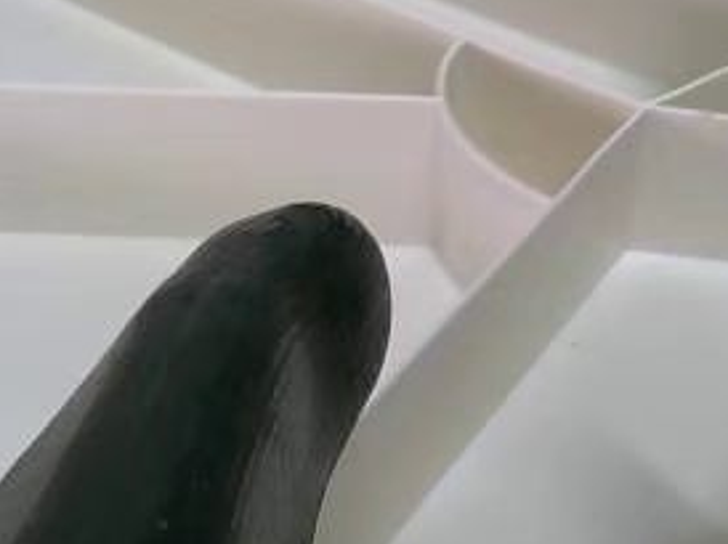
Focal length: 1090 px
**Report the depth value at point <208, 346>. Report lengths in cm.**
7.2 cm

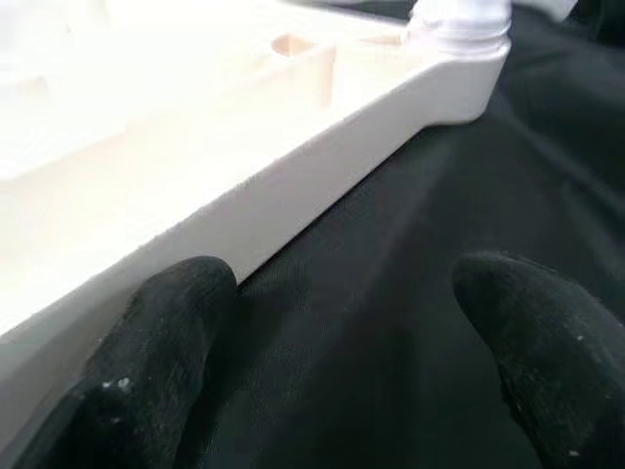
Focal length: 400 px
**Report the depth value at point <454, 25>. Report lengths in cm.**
19.3 cm

